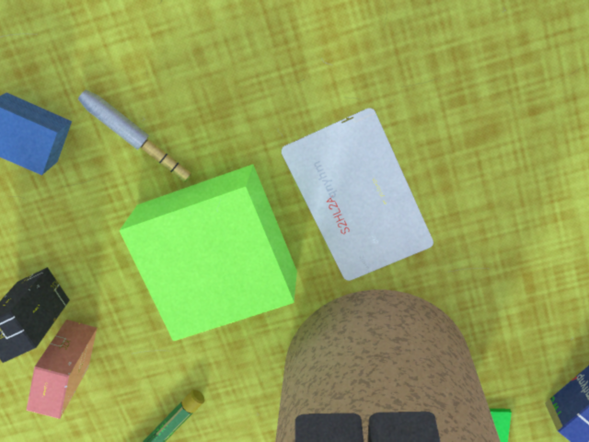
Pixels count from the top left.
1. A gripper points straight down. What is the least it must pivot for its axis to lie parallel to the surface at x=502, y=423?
about 90°
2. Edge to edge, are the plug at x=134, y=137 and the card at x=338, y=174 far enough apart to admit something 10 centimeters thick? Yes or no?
no
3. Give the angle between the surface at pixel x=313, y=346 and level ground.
about 89°
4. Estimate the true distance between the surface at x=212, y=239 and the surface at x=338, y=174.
about 8 centimeters
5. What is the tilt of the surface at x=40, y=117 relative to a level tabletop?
about 90°
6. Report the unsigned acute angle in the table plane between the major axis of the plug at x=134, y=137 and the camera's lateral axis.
about 40°
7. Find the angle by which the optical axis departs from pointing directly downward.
about 21°
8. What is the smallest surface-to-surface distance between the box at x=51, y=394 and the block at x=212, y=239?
about 5 centimeters
